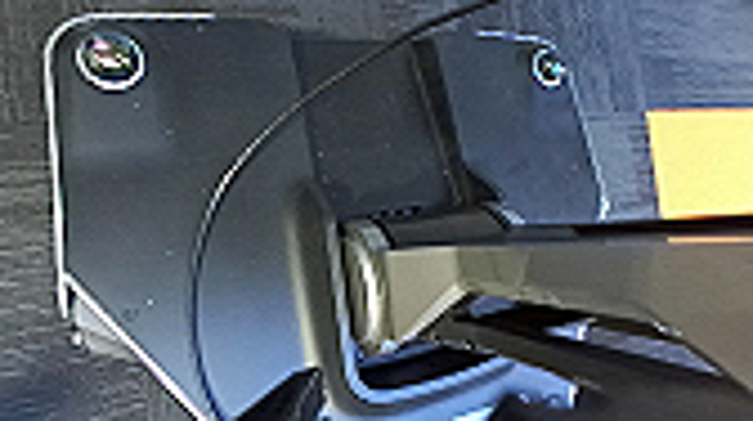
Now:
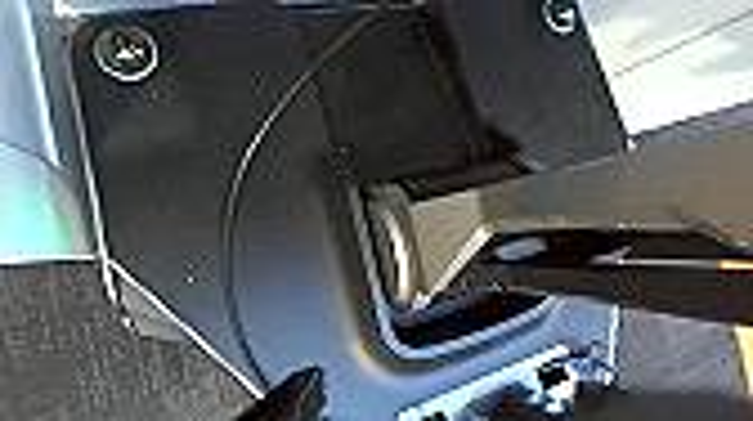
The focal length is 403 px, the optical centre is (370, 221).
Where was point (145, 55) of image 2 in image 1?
[131, 64]
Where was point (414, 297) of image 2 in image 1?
[382, 341]
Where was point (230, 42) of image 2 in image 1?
[222, 60]
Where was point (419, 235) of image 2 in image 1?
[393, 281]
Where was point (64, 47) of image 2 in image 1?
[48, 44]
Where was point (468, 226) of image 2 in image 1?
[443, 281]
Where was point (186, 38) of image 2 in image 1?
[176, 51]
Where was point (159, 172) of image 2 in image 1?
[131, 186]
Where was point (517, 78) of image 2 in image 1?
[503, 126]
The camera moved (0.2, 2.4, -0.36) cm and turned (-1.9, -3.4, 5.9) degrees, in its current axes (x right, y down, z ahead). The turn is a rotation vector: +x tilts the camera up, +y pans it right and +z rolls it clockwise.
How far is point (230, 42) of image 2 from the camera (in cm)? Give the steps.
In image 1: (222, 60)
Lens distortion: small
Corrected for the turn = (222, 60) rotated by (1.9, 3.4, -5.9) degrees = (231, 63)
Shift in y = 63 - 42 = 21 px
Pixels from centre = 63 - 221 = -158 px
Depth = (focal length * move down - pixels from centre * move ahead) / shift = (403 * 2.4 - (-158) * (-0.36)) / 21 = (967.2 - 56.88) / 21 = 910.32 / 21 = 43.3 cm
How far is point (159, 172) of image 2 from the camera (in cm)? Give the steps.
In image 1: (131, 186)
Lens distortion: small
Corrected for the turn = (131, 186) rotated by (1.9, 3.4, -5.9) degrees = (159, 197)
Shift in y = 197 - 172 = 25 px
Pixels from centre = 197 - 221 = -24 px
Depth = (focal length * move down - pixels from centre * move ahead) / shift = (403 * 2.4 - (-24) * (-0.36)) / 25 = (967.2 - 8.64) / 25 = 958.56 / 25 = 38.3 cm
